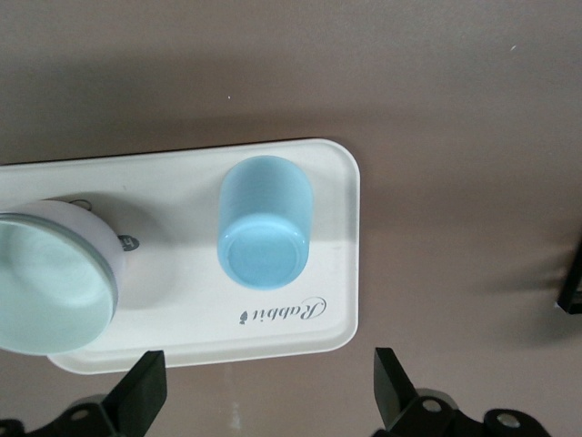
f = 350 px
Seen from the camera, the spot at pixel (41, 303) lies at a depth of 30 centimeters.
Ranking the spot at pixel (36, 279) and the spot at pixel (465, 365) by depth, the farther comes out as the spot at pixel (465, 365).
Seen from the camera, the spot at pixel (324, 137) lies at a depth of 27 centimeters.
